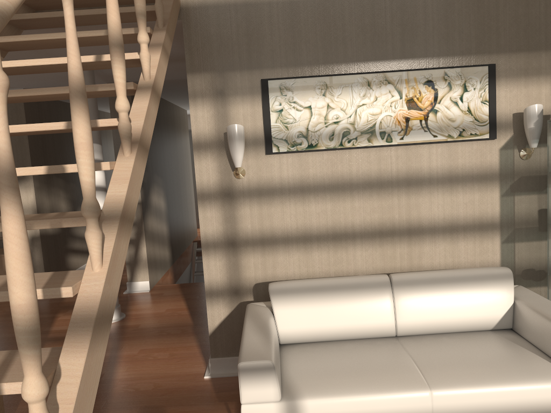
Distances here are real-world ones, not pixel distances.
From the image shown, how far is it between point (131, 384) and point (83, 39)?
2237 mm

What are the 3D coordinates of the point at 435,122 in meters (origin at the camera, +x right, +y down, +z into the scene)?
(1.06, -0.55, 3.15)

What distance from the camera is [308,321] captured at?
279 centimetres

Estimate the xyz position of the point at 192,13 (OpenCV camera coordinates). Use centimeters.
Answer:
(-53, -124, 307)

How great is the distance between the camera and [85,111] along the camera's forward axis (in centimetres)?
136

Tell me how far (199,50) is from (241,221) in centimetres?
115

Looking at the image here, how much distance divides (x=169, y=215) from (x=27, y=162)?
2.05m

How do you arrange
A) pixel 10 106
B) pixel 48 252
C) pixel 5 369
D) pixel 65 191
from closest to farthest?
1. pixel 5 369
2. pixel 10 106
3. pixel 48 252
4. pixel 65 191

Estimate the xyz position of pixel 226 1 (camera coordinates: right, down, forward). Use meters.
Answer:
(-0.31, -1.31, 3.06)

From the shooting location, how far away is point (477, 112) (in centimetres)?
315

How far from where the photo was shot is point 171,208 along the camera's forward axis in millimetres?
7081

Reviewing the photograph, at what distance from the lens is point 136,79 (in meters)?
5.19

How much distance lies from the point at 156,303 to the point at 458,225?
3.24 meters

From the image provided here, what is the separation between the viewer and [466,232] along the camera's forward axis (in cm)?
325

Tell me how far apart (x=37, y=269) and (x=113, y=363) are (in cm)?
248

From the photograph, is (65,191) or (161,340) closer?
(161,340)

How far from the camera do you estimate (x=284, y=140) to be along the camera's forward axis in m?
3.15

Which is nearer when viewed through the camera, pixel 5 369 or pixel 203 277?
pixel 5 369

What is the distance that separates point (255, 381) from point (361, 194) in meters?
1.51

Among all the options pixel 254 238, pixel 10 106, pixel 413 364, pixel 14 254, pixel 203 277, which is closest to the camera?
pixel 14 254

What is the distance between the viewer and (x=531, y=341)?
2.61 meters

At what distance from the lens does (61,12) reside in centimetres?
265

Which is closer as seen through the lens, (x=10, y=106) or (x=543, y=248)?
(x=543, y=248)
